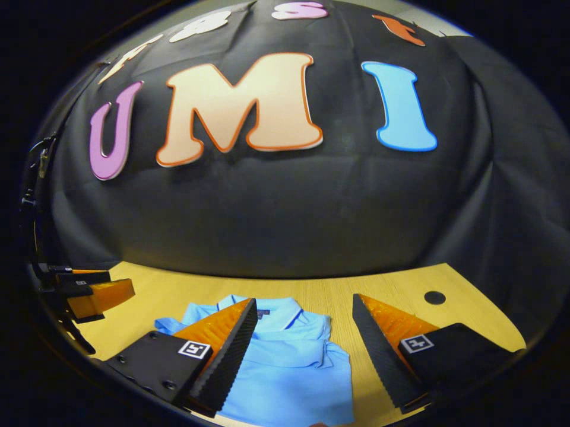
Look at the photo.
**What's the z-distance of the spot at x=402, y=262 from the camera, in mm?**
Maybe 419 mm.

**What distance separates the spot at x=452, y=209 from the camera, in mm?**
I'd estimate 380 mm.

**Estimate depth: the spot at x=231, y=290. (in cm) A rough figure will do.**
Its depth is about 39 cm.

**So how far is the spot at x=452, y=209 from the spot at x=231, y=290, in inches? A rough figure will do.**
Close to 25 in.

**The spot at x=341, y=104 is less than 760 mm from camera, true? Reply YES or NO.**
YES

